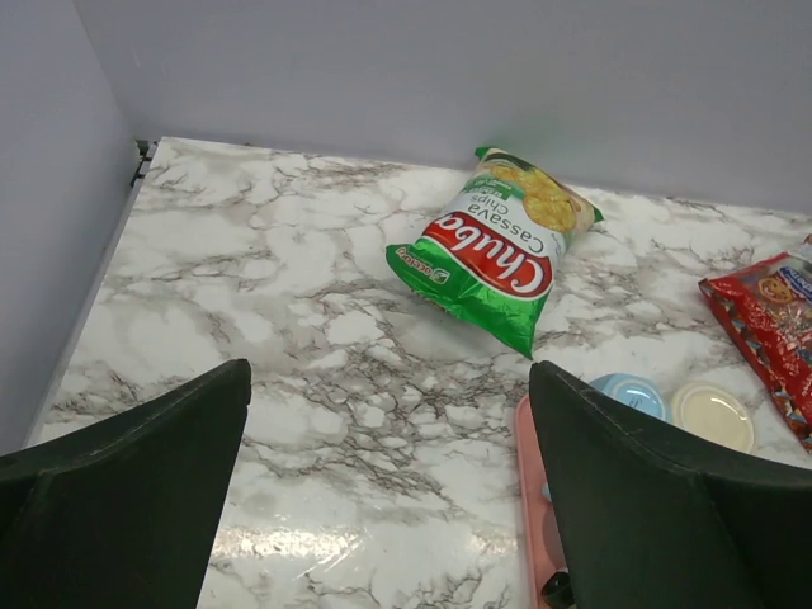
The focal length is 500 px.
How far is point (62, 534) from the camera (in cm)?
7.0
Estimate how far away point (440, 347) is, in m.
0.528
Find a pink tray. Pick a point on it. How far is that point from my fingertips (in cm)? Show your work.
Where the fingertips would meet: pixel (388, 373), depth ≈ 14.9 cm
Pink tray: pixel (546, 555), depth ≈ 43.4 cm
Forward = object depth - fingertip depth = 43.4 - 14.9 = 28.5 cm
Right of the fingertips ≈ 12.7 cm
Down from the fingertips ≈ 19.7 cm
Straight-line distance = √(forward² + right² + down²) = √(28.5² + 12.7² + 19.7²) = 36.9 cm
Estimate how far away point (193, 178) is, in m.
0.599
